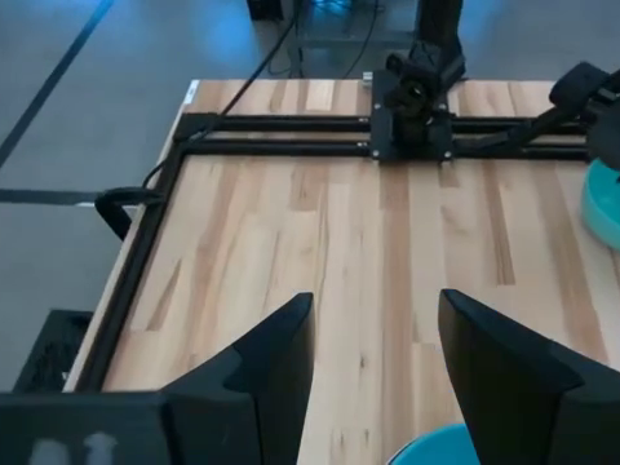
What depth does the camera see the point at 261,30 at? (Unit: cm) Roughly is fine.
Looks like 254 cm.
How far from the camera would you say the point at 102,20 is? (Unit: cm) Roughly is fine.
Looks like 278 cm.
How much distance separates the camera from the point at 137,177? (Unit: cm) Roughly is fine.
192 cm.
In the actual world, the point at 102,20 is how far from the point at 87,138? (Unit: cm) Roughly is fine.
roughly 116 cm
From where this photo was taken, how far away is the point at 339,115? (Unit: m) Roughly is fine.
Maybe 0.70 m.
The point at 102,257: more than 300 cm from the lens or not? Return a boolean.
false
